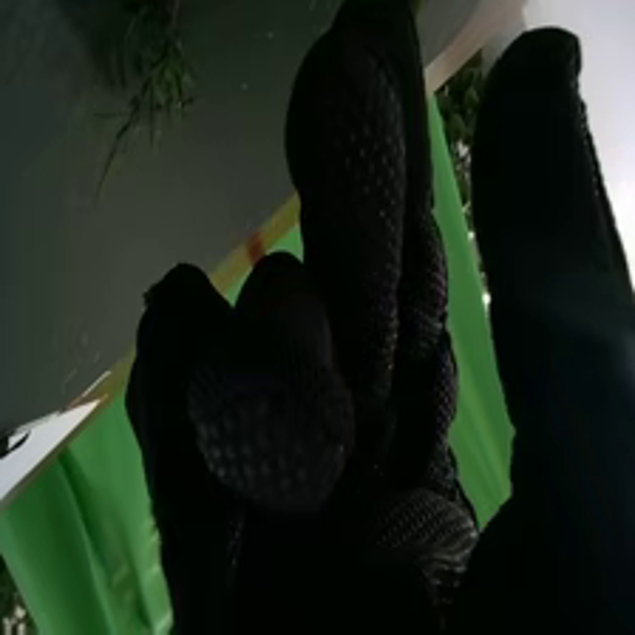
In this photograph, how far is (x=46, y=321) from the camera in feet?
0.50

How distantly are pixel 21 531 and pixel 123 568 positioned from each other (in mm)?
339

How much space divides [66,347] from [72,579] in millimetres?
1353

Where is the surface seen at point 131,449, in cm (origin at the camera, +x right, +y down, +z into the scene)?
(-72.4, 28.9, 121.9)

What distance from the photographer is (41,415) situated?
230mm

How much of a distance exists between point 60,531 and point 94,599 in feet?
0.61

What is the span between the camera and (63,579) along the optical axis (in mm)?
1158

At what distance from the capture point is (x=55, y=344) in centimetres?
17.3

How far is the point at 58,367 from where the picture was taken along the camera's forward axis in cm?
19.4

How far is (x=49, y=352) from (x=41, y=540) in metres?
1.37

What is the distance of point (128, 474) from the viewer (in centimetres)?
121.5

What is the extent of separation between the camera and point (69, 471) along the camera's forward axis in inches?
46.66

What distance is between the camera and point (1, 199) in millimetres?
92

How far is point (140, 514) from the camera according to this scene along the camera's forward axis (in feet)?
3.99

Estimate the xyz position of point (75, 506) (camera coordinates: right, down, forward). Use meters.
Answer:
(-0.915, 0.400, 1.182)

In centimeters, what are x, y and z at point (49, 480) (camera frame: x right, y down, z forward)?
(-99.6, 34.2, 116.6)

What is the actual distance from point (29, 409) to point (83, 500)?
1.26 m
